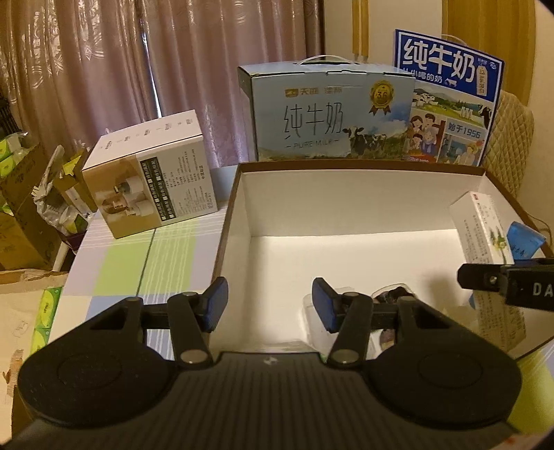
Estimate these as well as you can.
Compute the norm of the vector from pixel 152,191 to pixel 118,26. Report lengths in mm. Number only. 1117
Give me the range from the camera to pixel 392,127. Report lengths in mm. Number only. 380
I need to know which of pixel 277,108 and pixel 118,26 is farther from the camera. pixel 118,26
which one closer to camera, pixel 360,147 or pixel 152,191? pixel 152,191
Estimate the real-world distance between pixel 449,79 and pixel 277,108. Report lengths in mm. Number only. 336
I want to know how far pixel 76,180 is from pixel 392,127. Report lengths in mm. Number only. 902
What is the depth value of pixel 76,180? Report lengths in mm. Number only. 677
From this vantage point, how far off is pixel 449,79? Report lengths in mm. Number only. 332
